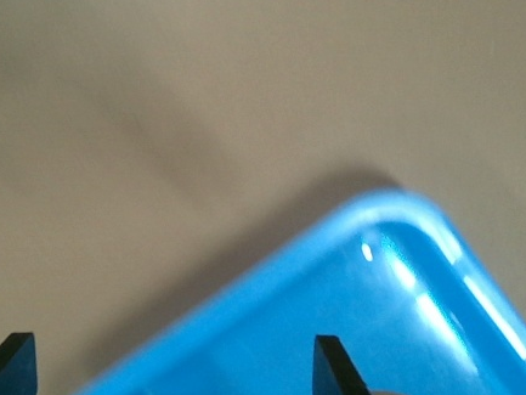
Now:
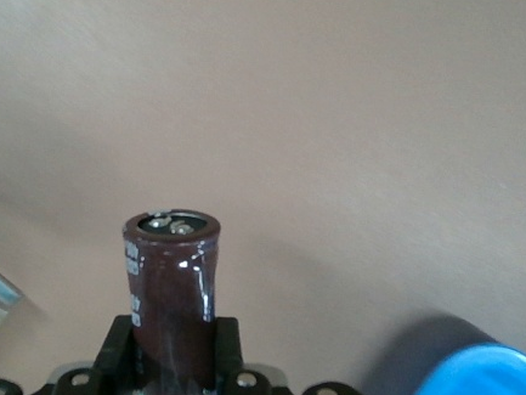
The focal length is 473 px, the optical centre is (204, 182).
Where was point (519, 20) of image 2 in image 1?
out of view
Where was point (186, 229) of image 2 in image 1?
moved
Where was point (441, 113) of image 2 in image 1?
out of view
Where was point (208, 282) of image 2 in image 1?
moved
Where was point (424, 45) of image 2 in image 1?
out of view
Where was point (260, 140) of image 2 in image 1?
out of view
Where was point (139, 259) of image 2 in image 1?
moved
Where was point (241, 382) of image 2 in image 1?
on the gripper
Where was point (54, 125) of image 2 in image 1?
out of view
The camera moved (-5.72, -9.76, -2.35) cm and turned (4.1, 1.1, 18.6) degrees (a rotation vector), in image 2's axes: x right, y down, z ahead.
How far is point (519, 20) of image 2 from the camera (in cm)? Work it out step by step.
In image 1: out of view, so can't triangulate
Depth by eye ≈ 27.0 cm
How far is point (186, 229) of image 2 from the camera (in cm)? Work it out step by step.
In image 1: it moved, so can't triangulate
Depth by eye ≈ 14.3 cm
